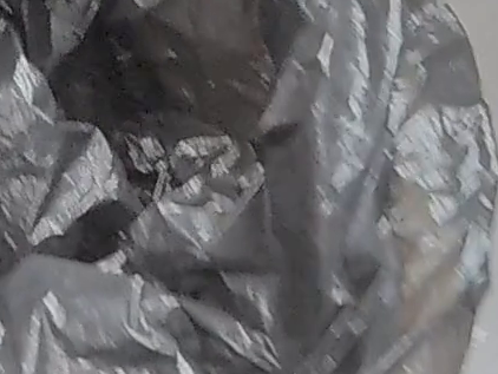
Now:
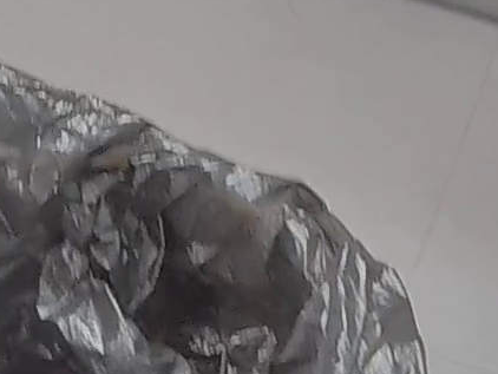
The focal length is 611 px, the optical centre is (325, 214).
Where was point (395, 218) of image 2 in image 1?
hidden
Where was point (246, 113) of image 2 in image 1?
out of view
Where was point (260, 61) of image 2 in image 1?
out of view
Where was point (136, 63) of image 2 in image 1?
out of view
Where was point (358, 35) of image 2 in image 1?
out of view
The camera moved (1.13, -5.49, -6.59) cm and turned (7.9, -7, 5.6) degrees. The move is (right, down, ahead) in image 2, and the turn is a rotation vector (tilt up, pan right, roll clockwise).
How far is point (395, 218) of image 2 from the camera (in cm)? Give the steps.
In image 1: hidden, so can't triangulate
Depth ≈ 54.1 cm
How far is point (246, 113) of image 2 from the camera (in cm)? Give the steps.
In image 1: out of view, so can't triangulate
Depth ≈ 60.7 cm
